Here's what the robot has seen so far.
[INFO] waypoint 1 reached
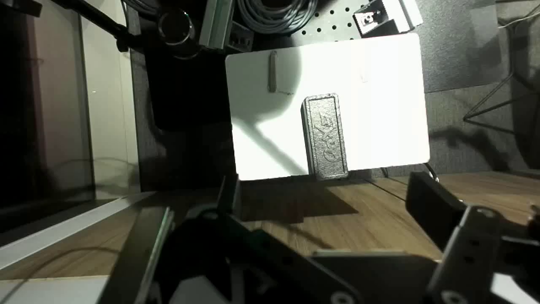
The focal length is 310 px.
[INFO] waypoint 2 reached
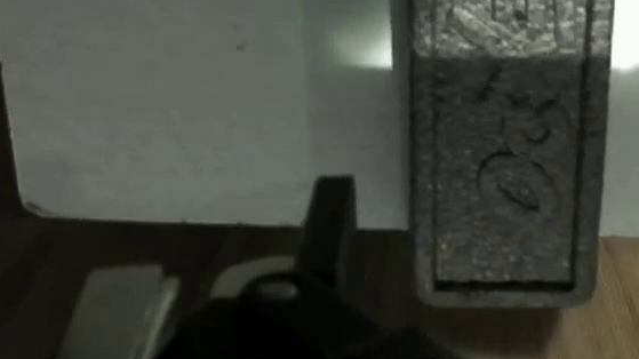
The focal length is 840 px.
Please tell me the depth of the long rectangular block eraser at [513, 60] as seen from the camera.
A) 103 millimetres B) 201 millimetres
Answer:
B
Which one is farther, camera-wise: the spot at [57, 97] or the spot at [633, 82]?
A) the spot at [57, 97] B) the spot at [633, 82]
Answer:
A
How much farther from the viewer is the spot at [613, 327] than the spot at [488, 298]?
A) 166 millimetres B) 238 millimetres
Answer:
B
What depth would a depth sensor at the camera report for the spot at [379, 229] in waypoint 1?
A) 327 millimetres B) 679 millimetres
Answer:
B
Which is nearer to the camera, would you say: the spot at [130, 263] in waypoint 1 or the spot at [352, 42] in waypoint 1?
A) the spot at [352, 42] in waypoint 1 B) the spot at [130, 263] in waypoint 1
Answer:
B
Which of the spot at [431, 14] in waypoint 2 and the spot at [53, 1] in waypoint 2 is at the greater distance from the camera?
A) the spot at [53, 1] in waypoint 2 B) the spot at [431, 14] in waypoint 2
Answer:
A
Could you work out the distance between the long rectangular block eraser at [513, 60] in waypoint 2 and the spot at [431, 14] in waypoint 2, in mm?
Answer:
23 millimetres
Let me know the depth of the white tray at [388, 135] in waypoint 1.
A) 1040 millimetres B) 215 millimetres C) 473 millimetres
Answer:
C
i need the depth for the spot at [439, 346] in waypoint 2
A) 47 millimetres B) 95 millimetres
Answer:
B
